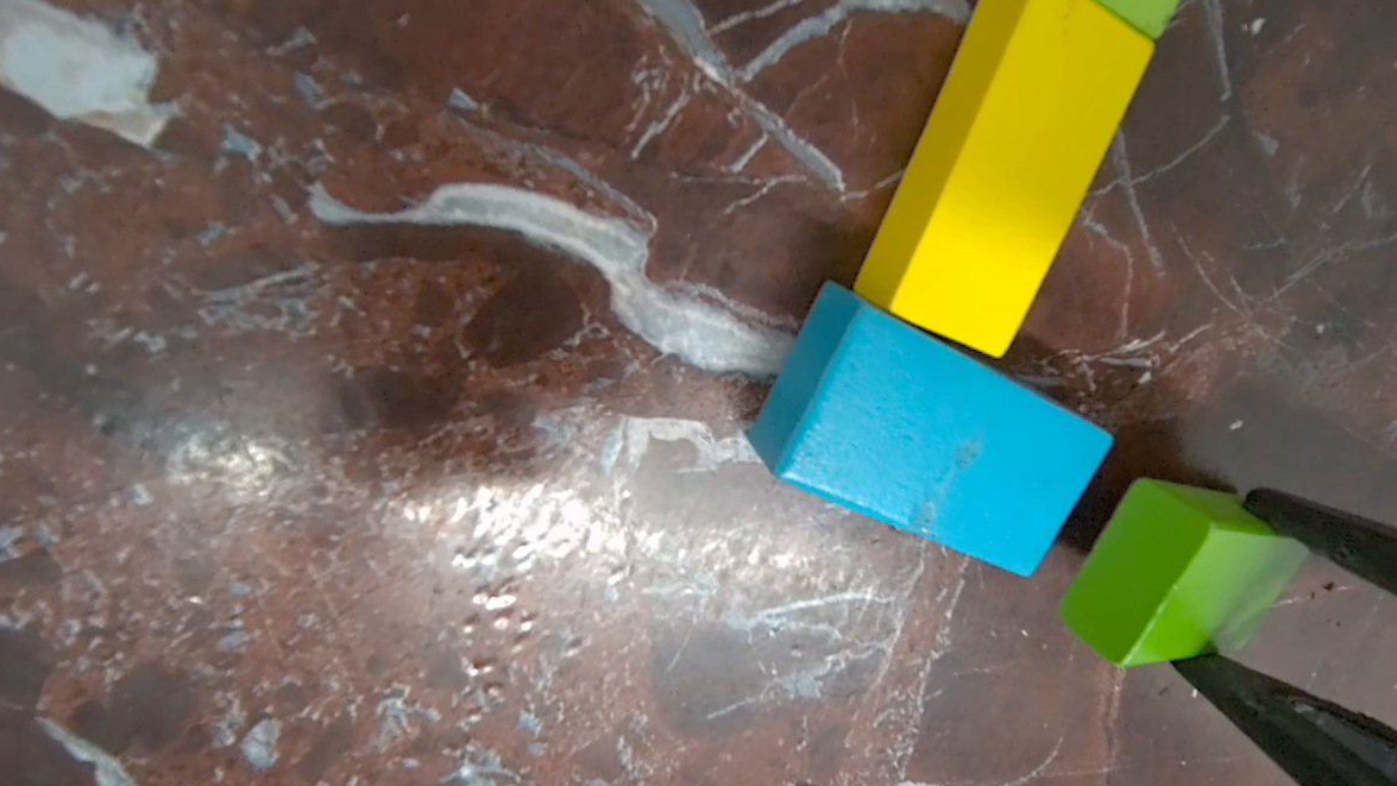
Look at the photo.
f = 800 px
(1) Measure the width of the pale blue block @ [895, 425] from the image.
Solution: 2.9 cm
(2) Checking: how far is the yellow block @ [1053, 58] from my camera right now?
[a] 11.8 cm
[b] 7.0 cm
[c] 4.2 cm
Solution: [a] 11.8 cm
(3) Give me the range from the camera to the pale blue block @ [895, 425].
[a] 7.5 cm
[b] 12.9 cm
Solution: [b] 12.9 cm
